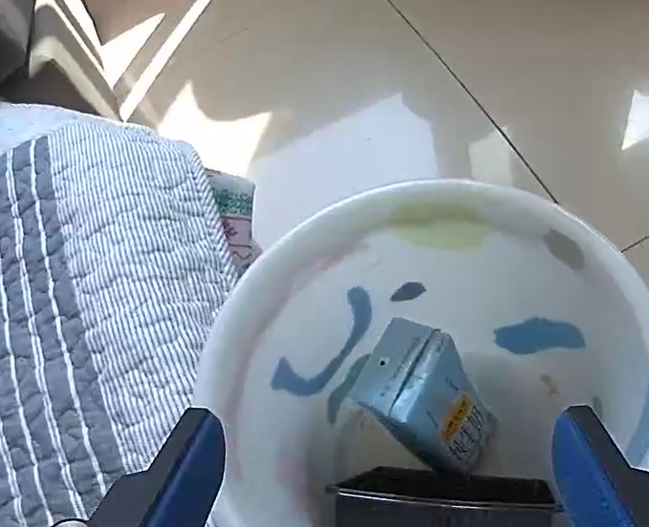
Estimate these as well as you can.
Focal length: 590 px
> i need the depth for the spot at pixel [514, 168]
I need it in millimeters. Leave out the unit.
607
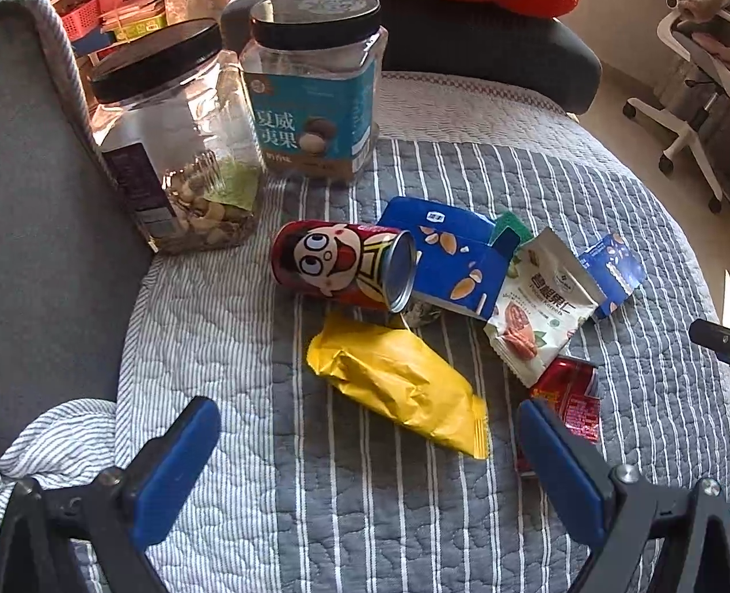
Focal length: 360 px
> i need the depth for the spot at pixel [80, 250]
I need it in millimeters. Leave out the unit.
161
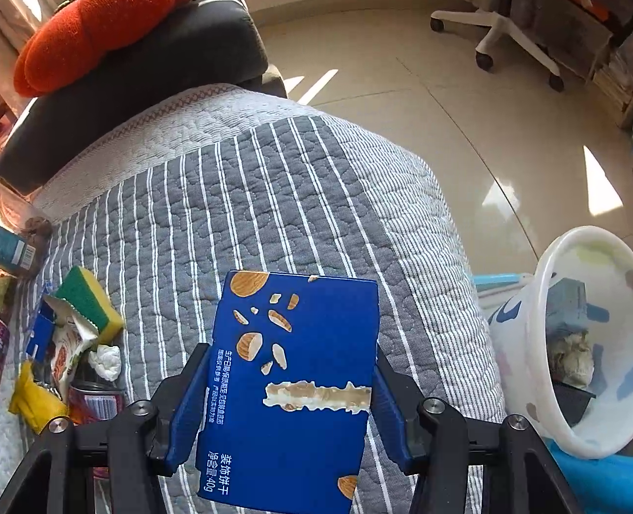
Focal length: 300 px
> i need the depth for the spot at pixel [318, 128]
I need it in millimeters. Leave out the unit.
301
